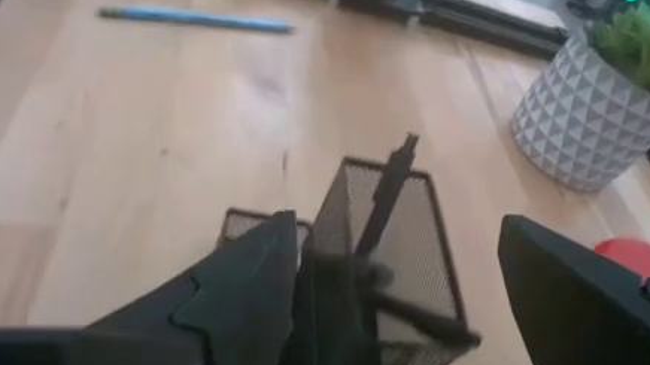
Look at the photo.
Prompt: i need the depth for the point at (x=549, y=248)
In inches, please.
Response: ~3.3 inches

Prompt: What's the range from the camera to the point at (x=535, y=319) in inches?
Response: ~3.5 inches

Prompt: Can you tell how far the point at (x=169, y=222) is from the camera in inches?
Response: ~12.3 inches

